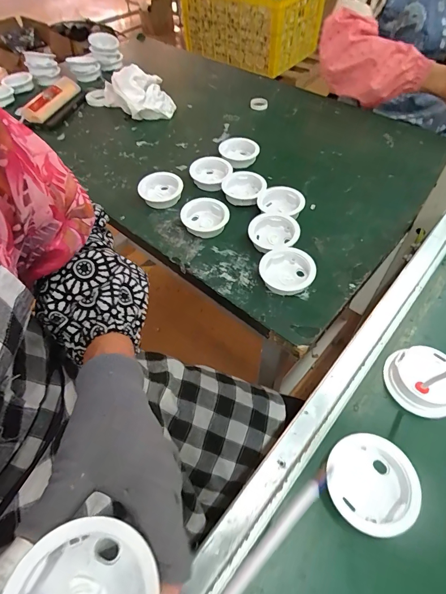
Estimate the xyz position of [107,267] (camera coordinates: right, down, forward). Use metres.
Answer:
(-0.112, -0.029, 0.334)

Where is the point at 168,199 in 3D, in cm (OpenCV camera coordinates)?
(-9.1, -16.3, 57.6)

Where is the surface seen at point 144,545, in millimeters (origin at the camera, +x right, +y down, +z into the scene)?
(-43, 134, 186)

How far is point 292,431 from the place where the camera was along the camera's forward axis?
32.4cm

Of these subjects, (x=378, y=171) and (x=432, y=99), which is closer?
(x=378, y=171)

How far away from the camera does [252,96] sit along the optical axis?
0.832 m

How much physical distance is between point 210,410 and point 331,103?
30.12 inches

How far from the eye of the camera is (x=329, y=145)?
0.715 meters

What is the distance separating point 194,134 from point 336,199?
1.101 ft

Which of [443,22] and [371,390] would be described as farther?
[443,22]

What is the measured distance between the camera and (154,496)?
197 mm

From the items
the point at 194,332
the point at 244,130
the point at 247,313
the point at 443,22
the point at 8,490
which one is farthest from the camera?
the point at 194,332

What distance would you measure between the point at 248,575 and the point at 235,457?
0.231m

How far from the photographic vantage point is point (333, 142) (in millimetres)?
727

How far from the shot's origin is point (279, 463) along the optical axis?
12.08 inches

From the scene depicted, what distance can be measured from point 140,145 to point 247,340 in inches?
30.55

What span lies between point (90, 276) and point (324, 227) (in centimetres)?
37.7

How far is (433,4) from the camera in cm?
92.3

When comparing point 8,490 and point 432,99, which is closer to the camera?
point 8,490

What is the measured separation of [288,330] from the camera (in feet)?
1.422

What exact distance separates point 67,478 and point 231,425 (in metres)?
0.334

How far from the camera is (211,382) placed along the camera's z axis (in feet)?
1.715

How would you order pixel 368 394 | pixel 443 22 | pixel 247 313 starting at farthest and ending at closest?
pixel 443 22 > pixel 247 313 > pixel 368 394
